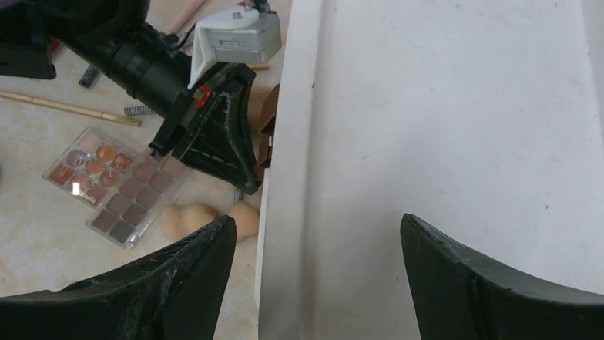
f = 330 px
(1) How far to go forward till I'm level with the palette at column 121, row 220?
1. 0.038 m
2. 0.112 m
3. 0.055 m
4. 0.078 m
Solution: 2
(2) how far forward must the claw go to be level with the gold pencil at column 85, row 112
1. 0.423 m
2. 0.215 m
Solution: 2
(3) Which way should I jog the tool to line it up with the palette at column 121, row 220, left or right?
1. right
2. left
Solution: 2
